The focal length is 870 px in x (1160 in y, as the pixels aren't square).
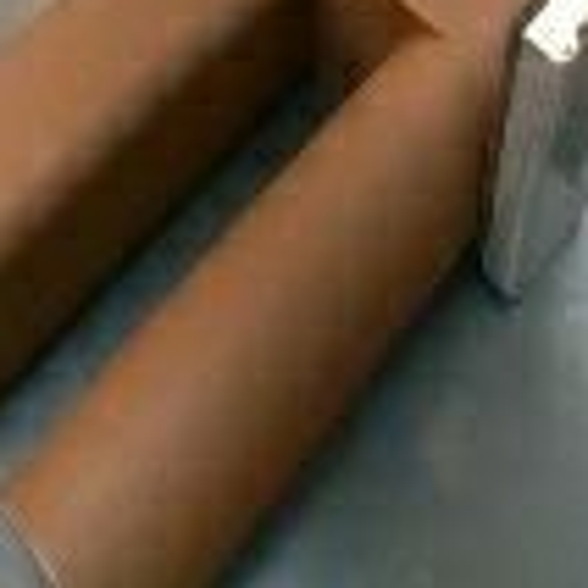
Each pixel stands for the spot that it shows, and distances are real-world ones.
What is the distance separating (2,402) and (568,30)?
88mm

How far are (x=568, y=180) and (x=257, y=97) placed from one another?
0.053 m

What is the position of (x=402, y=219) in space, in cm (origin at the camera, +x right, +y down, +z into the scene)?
(1.5, -0.8, 12.0)

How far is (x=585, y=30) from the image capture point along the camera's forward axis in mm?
103

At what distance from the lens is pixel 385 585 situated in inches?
4.54

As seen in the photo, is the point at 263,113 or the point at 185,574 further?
the point at 263,113

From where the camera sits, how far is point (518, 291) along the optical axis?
0.130 metres

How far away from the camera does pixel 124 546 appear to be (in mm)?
104

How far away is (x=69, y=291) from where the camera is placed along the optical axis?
132 mm

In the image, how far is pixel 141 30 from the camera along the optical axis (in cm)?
13.0

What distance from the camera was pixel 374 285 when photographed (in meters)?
0.118

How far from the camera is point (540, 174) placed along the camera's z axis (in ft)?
0.380

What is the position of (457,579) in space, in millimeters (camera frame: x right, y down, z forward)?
(22, 28, 115)

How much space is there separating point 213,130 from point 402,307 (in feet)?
0.131

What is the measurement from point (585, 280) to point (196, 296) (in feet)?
0.200

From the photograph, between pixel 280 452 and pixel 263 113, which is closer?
pixel 280 452

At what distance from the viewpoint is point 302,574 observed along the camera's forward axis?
0.382 ft

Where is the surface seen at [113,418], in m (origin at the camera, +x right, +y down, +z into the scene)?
(-0.022, 0.011, 0.108)

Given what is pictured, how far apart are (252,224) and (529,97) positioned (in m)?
0.039
